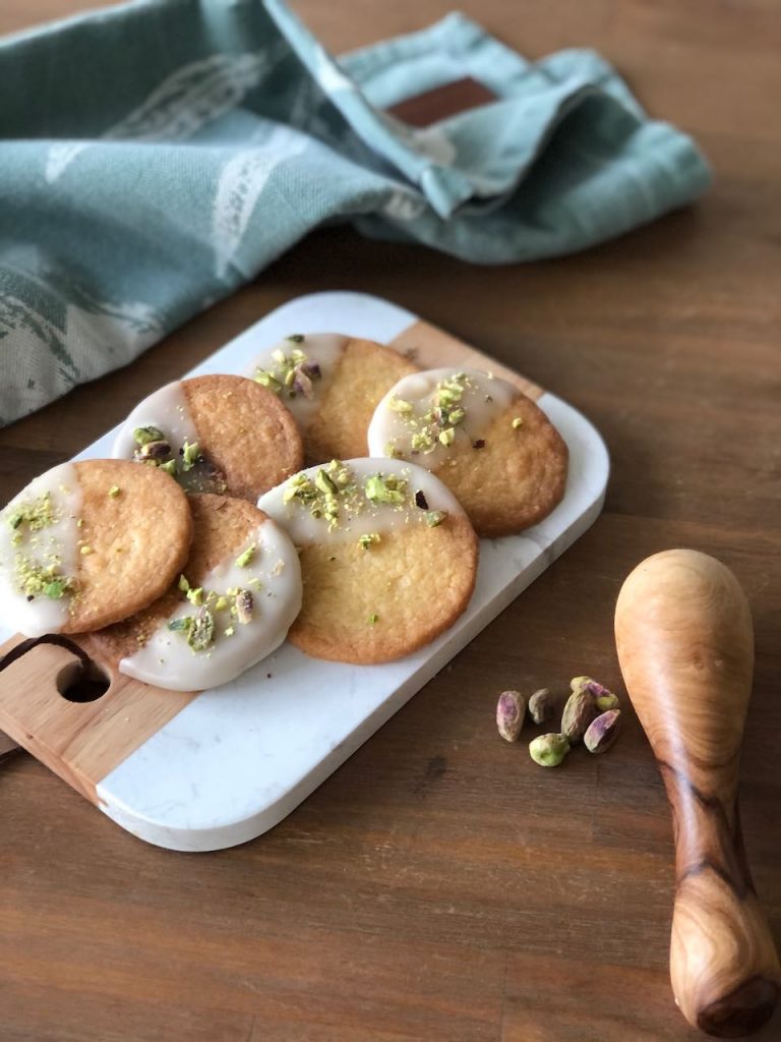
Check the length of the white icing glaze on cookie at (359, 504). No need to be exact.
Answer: Approximately 6 centimeters.
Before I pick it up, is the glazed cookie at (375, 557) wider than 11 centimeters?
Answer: No.
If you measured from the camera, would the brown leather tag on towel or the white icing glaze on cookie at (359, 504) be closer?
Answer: The white icing glaze on cookie.
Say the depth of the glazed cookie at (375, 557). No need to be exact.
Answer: Approximately 52 centimeters.
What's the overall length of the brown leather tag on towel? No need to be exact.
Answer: Approximately 4 centimeters.
